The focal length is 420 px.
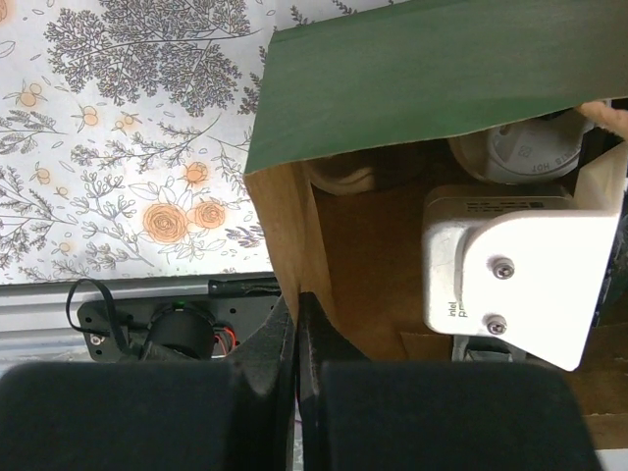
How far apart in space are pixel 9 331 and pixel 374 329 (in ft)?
1.313

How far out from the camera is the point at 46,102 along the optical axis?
329 millimetres

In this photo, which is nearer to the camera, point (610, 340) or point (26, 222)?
point (610, 340)

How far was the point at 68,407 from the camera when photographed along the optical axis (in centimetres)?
3.1

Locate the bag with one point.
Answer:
(439, 78)

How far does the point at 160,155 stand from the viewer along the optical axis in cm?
35.4

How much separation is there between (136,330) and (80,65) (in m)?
0.244

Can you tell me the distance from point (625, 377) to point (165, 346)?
29.7 cm

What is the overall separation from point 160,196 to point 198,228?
1.70 inches

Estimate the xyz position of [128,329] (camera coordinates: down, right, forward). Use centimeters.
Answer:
(9.4, -18.6, 41.6)

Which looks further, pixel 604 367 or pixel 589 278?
pixel 604 367

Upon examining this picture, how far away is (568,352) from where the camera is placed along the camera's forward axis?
0.120 metres

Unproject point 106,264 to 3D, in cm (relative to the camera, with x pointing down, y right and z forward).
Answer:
(2.7, -19.5, 39.2)

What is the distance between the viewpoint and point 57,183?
1.171 feet

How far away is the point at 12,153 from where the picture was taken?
343 mm

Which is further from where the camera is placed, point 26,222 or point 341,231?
point 26,222

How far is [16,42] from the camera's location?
0.311 meters

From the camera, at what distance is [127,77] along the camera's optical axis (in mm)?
327
